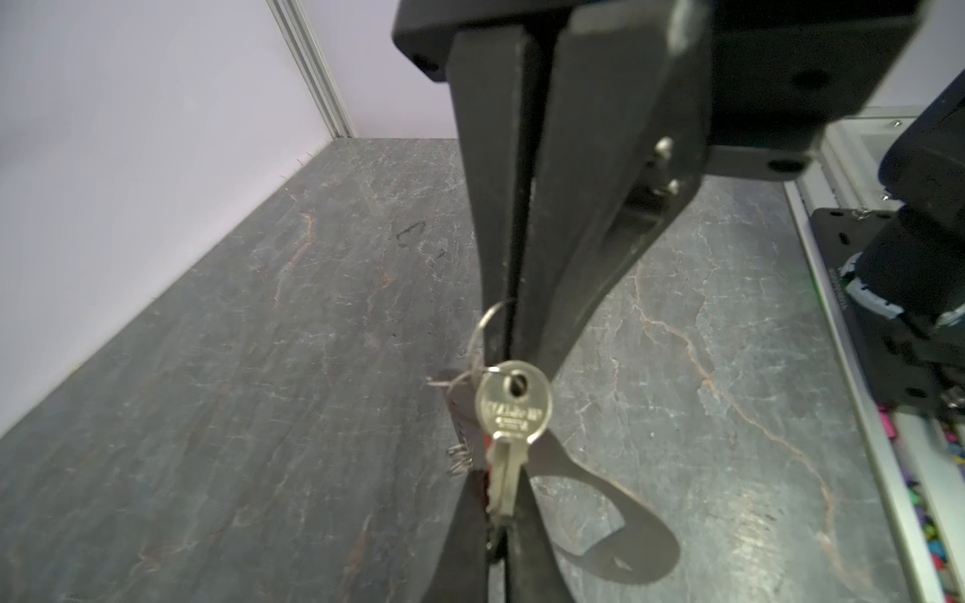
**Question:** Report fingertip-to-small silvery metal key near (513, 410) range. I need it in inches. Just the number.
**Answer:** 1.3

